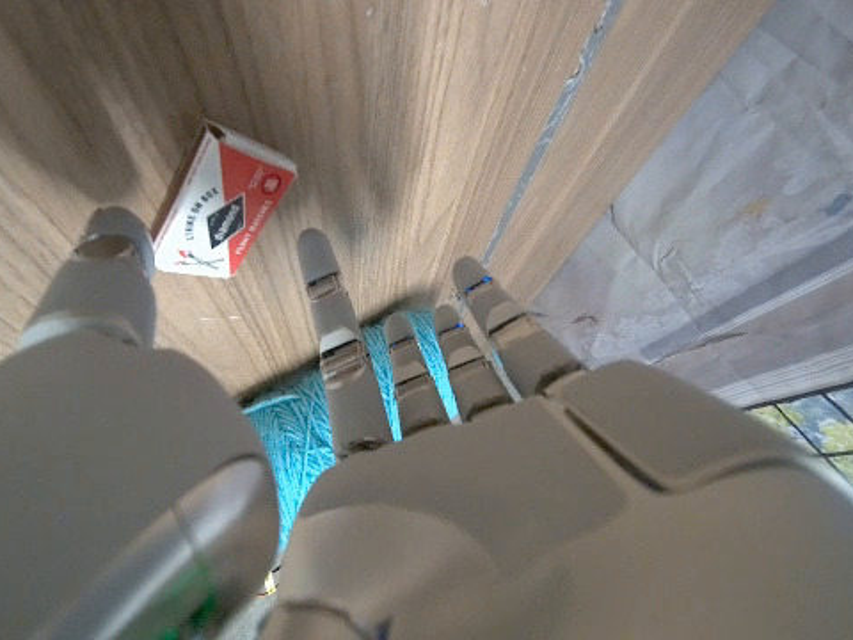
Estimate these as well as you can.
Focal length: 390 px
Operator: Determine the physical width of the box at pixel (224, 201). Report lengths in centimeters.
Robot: Side to side, the width of the box at pixel (224, 201) is about 3.6 centimeters.
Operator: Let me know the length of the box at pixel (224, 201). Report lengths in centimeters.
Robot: A ruler laid along the box at pixel (224, 201) would read about 5.6 centimeters.
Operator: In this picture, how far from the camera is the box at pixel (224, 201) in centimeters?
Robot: The distance from the camera to the box at pixel (224, 201) is 14.3 centimeters.
